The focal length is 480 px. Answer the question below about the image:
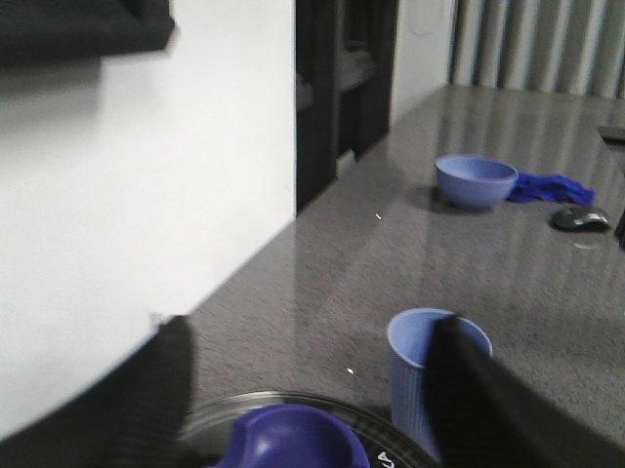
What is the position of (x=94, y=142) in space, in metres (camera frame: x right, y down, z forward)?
(-0.174, -0.057, 0.385)

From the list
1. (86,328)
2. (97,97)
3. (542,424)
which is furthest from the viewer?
(86,328)

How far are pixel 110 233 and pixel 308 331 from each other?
9.43 inches

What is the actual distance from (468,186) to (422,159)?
0.988 feet

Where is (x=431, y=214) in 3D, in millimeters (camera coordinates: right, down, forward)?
(201, 1, 819)

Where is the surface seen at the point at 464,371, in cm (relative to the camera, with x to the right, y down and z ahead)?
(3.2, 3.3, 10.3)

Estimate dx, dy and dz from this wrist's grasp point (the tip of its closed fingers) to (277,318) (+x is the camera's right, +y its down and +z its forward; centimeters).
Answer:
(-4.1, 8.8, 44.5)

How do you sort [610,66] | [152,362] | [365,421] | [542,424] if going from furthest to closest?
[610,66] > [365,421] > [152,362] > [542,424]

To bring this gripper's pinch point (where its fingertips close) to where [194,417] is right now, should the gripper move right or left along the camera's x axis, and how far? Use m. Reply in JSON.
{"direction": "left", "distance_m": 0.064}

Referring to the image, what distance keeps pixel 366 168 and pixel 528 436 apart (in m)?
0.957

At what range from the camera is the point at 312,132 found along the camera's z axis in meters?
1.427

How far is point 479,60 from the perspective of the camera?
195.5cm

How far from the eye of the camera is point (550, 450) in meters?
0.073

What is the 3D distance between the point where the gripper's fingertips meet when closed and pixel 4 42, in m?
0.259

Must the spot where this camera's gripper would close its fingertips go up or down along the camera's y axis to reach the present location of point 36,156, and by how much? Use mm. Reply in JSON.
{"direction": "up", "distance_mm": 74}

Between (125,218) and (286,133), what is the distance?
317 millimetres

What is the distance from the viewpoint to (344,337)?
53.4cm

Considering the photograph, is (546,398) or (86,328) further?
(86,328)

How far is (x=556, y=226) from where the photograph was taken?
0.795m

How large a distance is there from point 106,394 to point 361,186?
2.821ft

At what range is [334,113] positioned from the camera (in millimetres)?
1404

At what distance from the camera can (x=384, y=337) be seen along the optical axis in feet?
1.750

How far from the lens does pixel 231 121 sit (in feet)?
1.834

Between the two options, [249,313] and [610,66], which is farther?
[610,66]

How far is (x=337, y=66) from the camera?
134.9 cm

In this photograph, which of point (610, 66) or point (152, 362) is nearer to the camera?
point (152, 362)

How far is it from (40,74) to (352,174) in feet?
2.307
